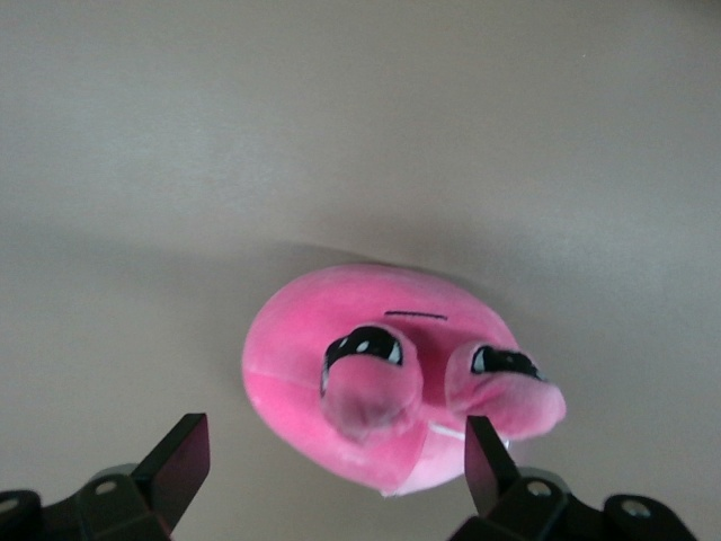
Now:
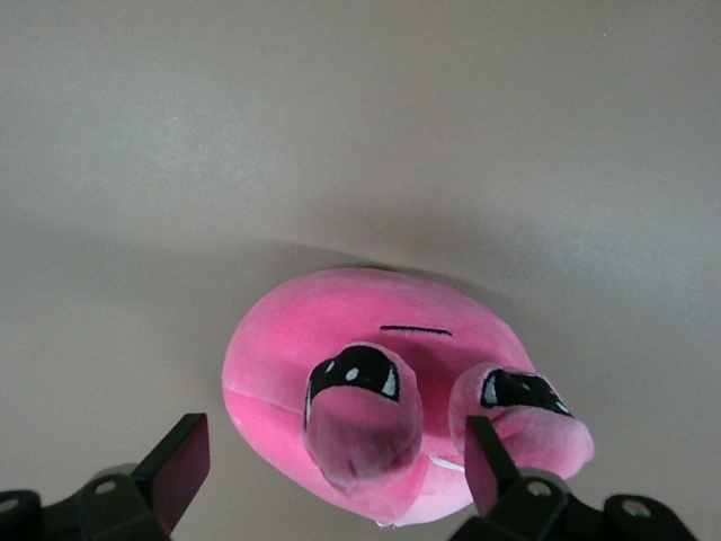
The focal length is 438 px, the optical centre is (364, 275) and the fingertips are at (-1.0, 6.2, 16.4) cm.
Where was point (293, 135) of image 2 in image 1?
[304, 146]
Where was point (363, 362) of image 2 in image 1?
[372, 337]
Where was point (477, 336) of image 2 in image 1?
[469, 321]
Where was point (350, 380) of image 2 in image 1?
[362, 351]
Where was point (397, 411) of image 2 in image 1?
[401, 375]
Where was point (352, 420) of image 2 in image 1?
[364, 380]
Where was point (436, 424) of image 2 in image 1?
[434, 394]
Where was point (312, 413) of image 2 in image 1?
[329, 379]
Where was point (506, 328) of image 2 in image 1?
[496, 316]
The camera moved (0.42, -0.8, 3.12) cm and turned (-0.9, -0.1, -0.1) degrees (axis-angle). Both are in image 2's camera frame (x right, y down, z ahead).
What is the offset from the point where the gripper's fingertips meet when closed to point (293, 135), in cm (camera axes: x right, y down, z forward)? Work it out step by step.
In image 1: (304, 146)
Lens distortion: small
Corrected for the turn = (304, 146) rotated by (0.9, 0.1, 0.1) degrees = (305, 138)
Disparity in x = 305 − 293 = 12 px
Pixels from centre = 305 − 364 = -59 px
Depth = (focal length × move right − pixels from centre × move ahead) ÷ disparity = (438 × 0.42 − (-59) × 3.12) ÷ 12 = (183.96 − (-184.08)) ÷ 12 = 368.04 ÷ 12 = 30.7 cm
Right of the camera = (x − centre x) × depth ÷ focal length = (293 − 364) × 30.7 ÷ 438 = -5.0 cm
Down from the camera = (y − centre y) × depth ÷ focal length = (135 − 275) × 30.7 ÷ 438 = -9.8 cm
From the fingertips = (right, down, depth) − fingertips = (-5.0, -9.8, 30.7) − (-1.0, 6.2, 16.4) = (-4.0, -16.0, 14.3) cm
Would the fingertips close on that exact spot? no
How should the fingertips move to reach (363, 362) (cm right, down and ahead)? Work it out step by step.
In image 1: (372, 337)
Lens distortion: small
Corrected for the turn = (372, 337) rotated by (0.9, 0.1, 0.1) degrees = (373, 330)
Disparity in y = 330 − 362 = -32 px
Pixels from centre = 330 − 275 = 55 px
Depth = (focal length × move down − pixels from centre × move ahead) ÷ disparity = (438 × (-0.8) − 55 × 3.12) ÷ (-32) = (-350.4 − 171.6) ÷ (-32) = -522 ÷ (-32) = 16.3 cm
Right of the camera = (x − centre x) × depth ÷ focal length = (363 − 364) × 16.3 ÷ 438 = 0.0 cm
Down from the camera = (y − centre y) × depth ÷ focal length = (362 − 275) × 16.3 ÷ 438 = 3.2 cm
From the fingertips = (right, down, depth) − fingertips = (0.0, 3.2, 16.3) − (-1.0, 6.2, 16.4) = (1.0, -3.0, -0.1) cm
Would the fingertips close on that exact spot? no
